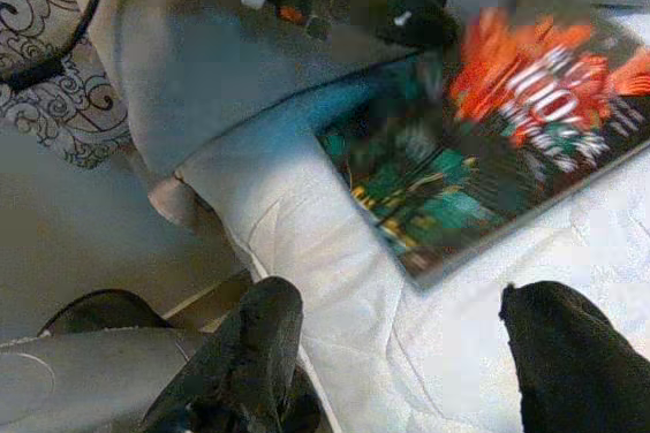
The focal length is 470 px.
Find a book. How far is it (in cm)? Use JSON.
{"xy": [480, 133], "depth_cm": 28.8}
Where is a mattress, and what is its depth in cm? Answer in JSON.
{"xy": [410, 367], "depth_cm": 25.4}
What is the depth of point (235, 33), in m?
0.30
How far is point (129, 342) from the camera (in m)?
0.38
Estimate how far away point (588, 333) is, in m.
0.08
